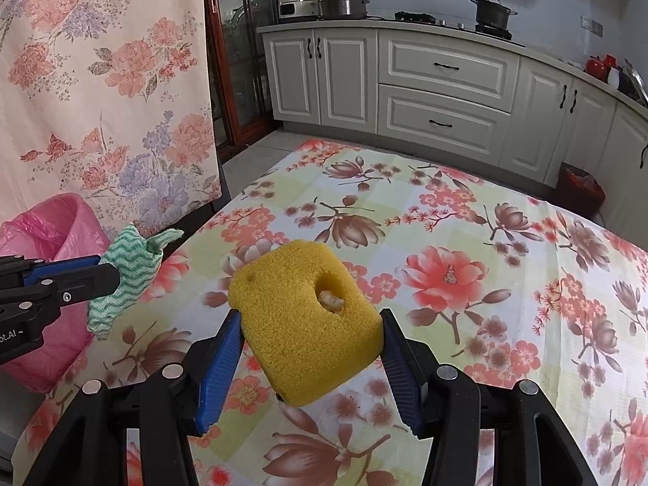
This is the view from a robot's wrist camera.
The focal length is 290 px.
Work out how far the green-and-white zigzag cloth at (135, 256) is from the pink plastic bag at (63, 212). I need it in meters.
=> 0.285 meters
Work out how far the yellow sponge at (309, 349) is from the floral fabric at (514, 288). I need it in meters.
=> 0.214 meters
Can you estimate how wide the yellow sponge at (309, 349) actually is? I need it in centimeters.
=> 4.9 centimeters
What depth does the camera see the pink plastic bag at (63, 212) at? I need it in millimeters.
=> 287 millimeters
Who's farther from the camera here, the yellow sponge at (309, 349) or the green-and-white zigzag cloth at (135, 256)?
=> the green-and-white zigzag cloth
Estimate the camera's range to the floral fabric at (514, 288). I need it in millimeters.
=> 211 millimeters
